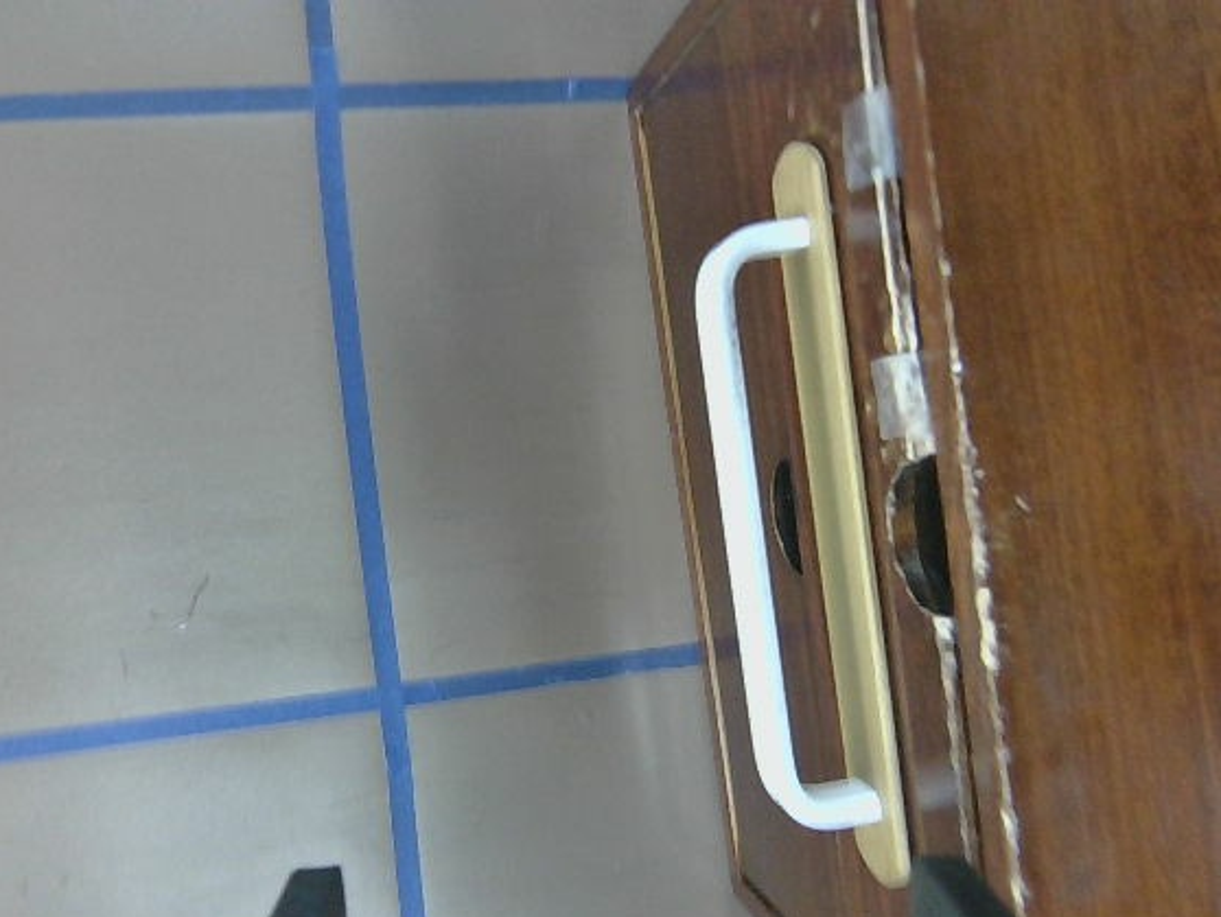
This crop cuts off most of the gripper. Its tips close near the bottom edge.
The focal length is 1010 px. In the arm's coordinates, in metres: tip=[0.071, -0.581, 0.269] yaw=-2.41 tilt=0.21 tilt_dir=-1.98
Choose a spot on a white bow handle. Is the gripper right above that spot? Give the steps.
White bow handle: pixel (740, 550)
Spot straight below the gripper: (459, 653)
Offset right in the picture ≈ 0.065 m
Offset up in the picture ≈ 0.048 m
Picture right, in the arm's axes = (cos(yaw), sin(yaw)) = (cos(-2.41), sin(-2.41)) = (-0.744, -0.668)
Picture up, in the arm's axes = (-sin(yaw), cos(yaw)) = (0.668, -0.744)
Move = offset right × picture right + offset up × picture up = 0.065 × (-0.744, -0.668) + 0.048 × (0.668, -0.744) = (-0.016, -0.079) m
New position = tip + move = (0.071, -0.581) + (-0.016, -0.079) = (0.055, -0.660) m
Length of the move = √((-0.016)² + (-0.079)²) = 0.081 m
Lined up (within 0.02 m)? 0.081 ≥ 0.02, so no
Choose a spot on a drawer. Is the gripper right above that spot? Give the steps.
Drawer: pixel (681, 263)
Spot straight below the gripper: (459, 653)
Offset right in the picture ≈ 0.085 m
Offset up in the picture ≈ 0.153 m
Picture right, in the arm's axes = (cos(yaw), sin(yaw)) = (cos(-2.41), sin(-2.41)) = (-0.744, -0.668)
Picture up, in the arm's axes = (-sin(yaw), cos(yaw)) = (0.668, -0.744)
Move = offset right × picture right + offset up × picture up = 0.085 × (-0.744, -0.668) + 0.153 × (0.668, -0.744) = (0.039, -0.171) m
New position = tip + move = (0.071, -0.581) + (0.039, -0.171) = (0.110, -0.752) m
Length of the move = √(0.039² + (-0.171)²) = 0.175 m
Lined up (within 0.02 m)? 0.175 ≥ 0.02, so no
